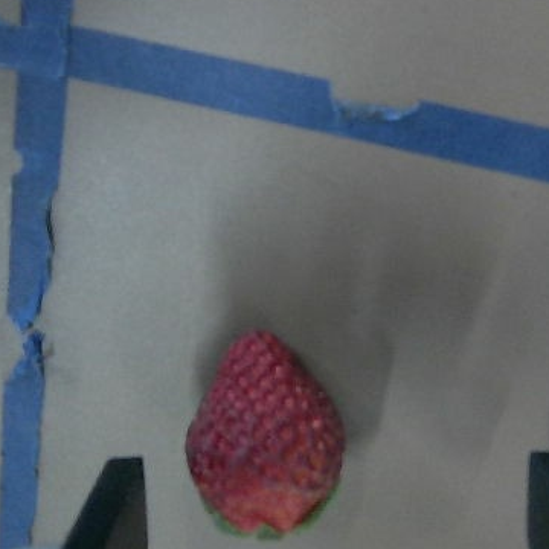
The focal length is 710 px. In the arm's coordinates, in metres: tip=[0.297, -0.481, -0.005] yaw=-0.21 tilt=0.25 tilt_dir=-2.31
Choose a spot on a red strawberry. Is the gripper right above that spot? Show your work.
Red strawberry: at (266, 438)
Spot straight below the gripper: (334, 472)
Offset right in the picture ≈ -0.011 m
Offset up in the picture ≈ 0.026 m
Picture right, in the arm's axes = (cos(yaw), sin(yaw)) = (cos(-0.21), sin(-0.21)) = (0.978, -0.208)
Picture up, in the arm's axes = (-sin(yaw), cos(yaw)) = (0.208, 0.978)
Move = offset right · picture right + offset up · picture up = -0.011 · (0.978, -0.208) + 0.026 · (0.208, 0.978) = (-0.005, 0.028) m
Target = tip + move = (0.297, -0.481) + (-0.005, 0.028) = (0.292, -0.453) m
Length of the move = √((-0.005)² + 0.028²) = 0.028 m
Lined up (within 0.02 m)? 0.028 ≥ 0.02, so no
